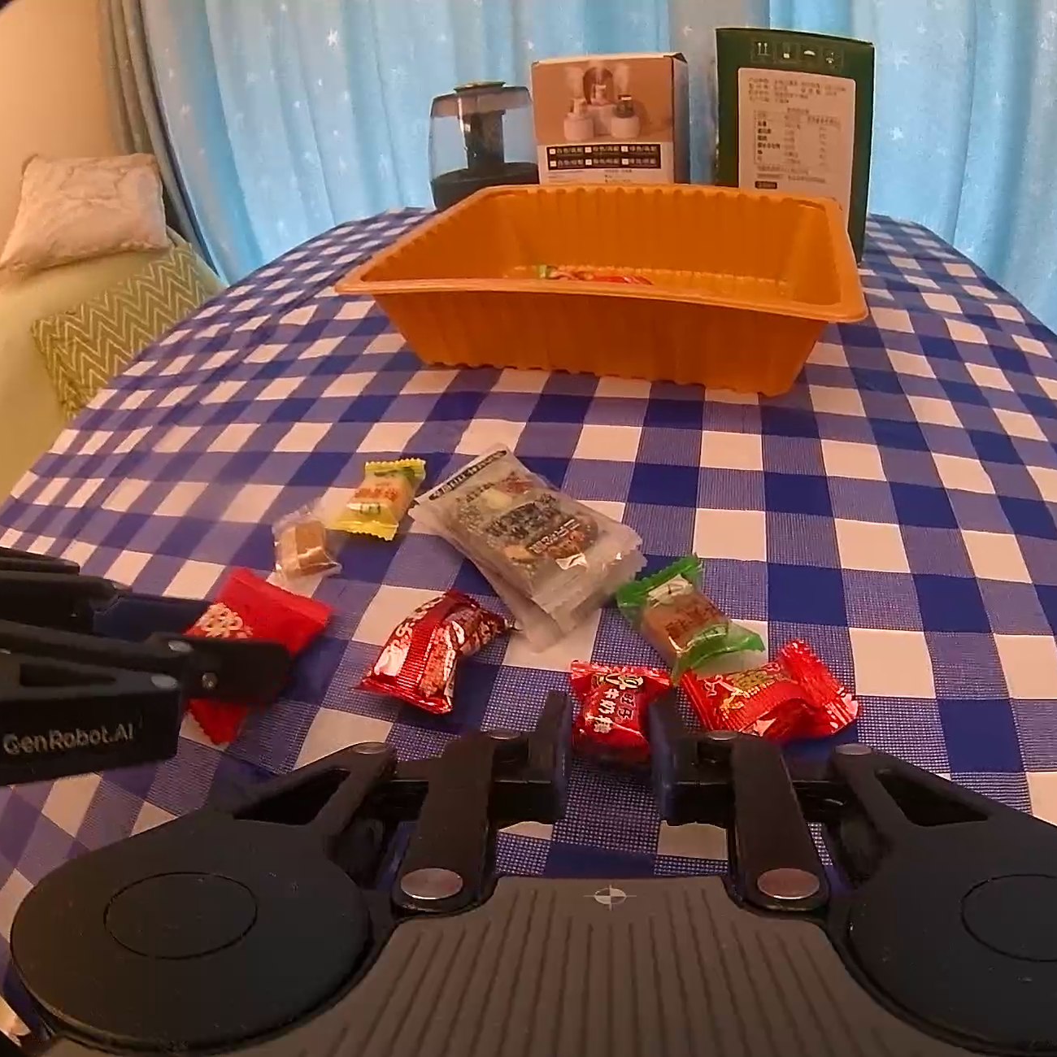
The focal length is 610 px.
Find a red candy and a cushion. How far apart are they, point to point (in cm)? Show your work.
Red candy: at (612, 695), depth ~ 14.4 cm
Cushion: at (120, 310), depth ~ 87.0 cm
Difference in the image plane ~ 113.5 cm
Depth difference = 87.0 - 14.4 = 72.6 cm
Distance = sqrt(difference in the image plane**2 + depth difference**2) = sqrt(113.5**2 + 72.6**2) = 134.7 cm
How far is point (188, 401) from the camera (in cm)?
35.5
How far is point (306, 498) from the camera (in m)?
0.263
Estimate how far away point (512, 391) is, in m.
0.315
